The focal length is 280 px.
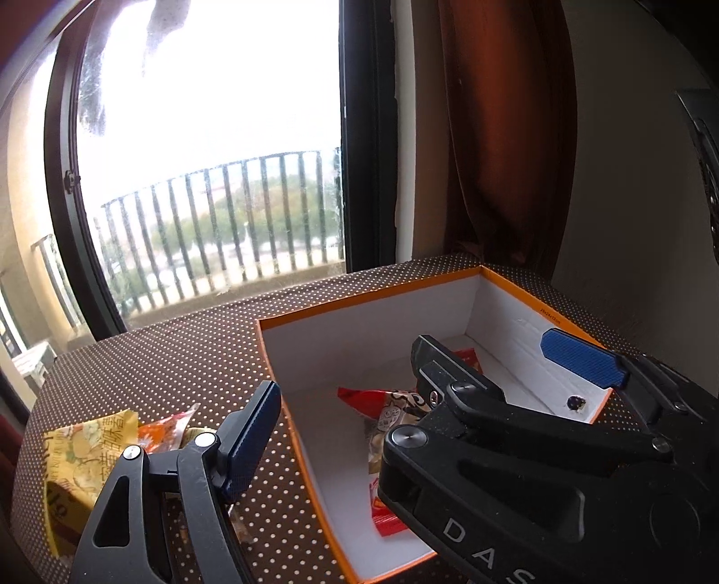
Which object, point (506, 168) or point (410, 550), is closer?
point (410, 550)

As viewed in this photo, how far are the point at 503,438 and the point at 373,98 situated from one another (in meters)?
0.689

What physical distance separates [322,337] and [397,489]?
0.263 m

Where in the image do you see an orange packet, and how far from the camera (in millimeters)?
(166,431), 246 millimeters

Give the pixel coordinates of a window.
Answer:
(215,179)

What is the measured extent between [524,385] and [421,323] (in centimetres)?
17.4

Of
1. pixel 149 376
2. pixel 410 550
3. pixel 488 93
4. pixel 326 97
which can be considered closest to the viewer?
pixel 410 550

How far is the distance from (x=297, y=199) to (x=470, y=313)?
19.50 inches

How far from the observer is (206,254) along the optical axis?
60.6cm

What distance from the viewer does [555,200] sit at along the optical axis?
1.723 ft

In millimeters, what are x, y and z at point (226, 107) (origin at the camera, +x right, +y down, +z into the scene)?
(-305, -455, 435)

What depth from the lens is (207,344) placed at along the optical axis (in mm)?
406

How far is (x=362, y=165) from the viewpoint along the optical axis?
60.0 cm

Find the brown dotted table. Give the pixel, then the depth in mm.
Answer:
[179,341], 411 mm

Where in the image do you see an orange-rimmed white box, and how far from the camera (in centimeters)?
(359, 301), 32.1 centimeters

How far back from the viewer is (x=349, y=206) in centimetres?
65.6

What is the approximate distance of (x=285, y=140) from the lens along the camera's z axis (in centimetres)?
54.6

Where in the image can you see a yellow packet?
(85, 454)

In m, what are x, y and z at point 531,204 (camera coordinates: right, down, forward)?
(0.376, -0.243, 0.512)

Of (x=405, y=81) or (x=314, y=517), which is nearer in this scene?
(x=314, y=517)

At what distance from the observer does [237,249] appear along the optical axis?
0.641 metres

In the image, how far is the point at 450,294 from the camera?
0.370m
